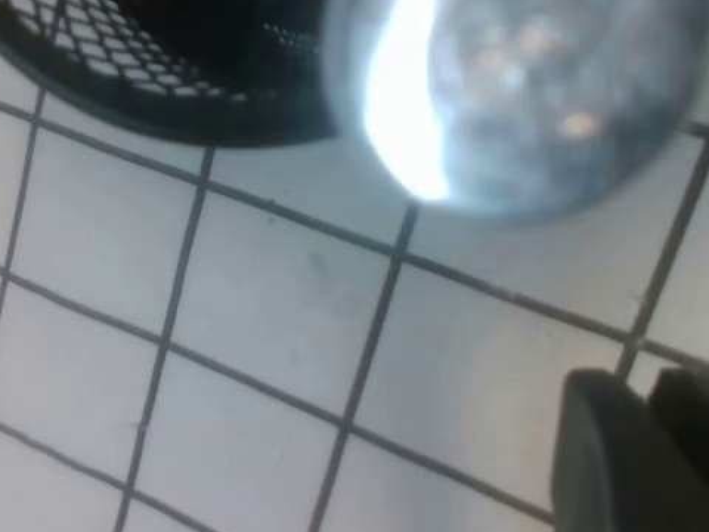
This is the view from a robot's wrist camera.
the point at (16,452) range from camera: 23.8cm
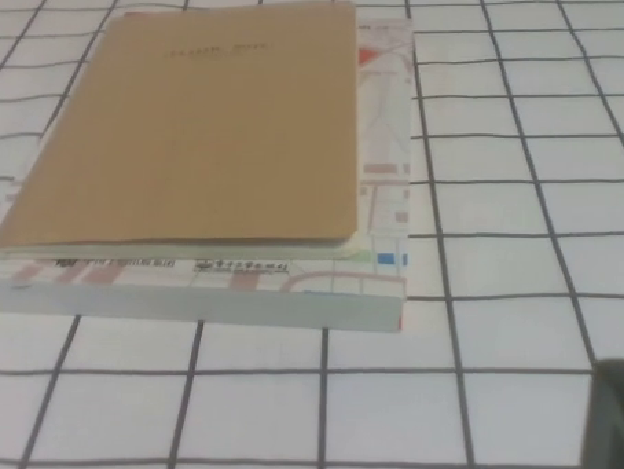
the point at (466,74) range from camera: 46.6cm
